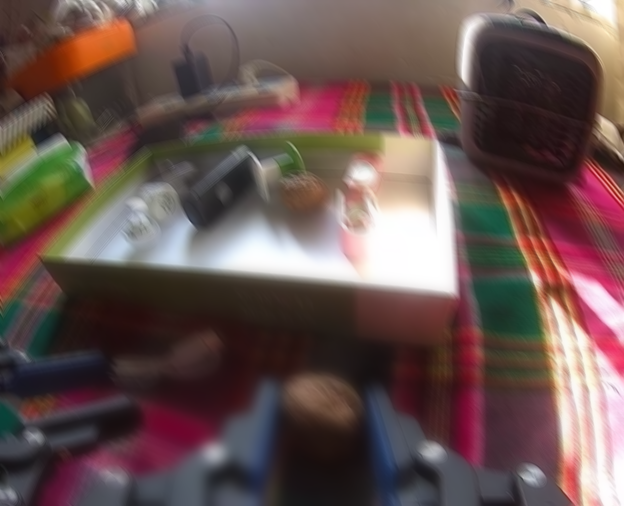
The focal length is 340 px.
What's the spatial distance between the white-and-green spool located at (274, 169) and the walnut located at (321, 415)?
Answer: Approx. 16.5 cm
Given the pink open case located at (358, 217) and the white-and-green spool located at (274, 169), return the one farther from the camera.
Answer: The white-and-green spool
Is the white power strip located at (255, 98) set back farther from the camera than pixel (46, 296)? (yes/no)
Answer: Yes
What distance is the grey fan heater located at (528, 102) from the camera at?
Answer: Approx. 19.5 cm
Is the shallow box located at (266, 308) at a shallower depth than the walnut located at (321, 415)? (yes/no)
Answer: No
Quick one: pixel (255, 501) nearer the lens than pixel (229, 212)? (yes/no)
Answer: Yes
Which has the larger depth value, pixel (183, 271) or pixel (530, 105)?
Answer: Pixel (530, 105)
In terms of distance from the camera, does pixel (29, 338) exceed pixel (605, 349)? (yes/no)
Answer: Yes
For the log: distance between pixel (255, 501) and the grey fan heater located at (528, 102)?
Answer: Approx. 27.9 cm
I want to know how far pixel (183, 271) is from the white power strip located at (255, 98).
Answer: Approx. 35.1 cm
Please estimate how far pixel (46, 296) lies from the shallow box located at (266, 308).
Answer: Approx. 19.0 cm
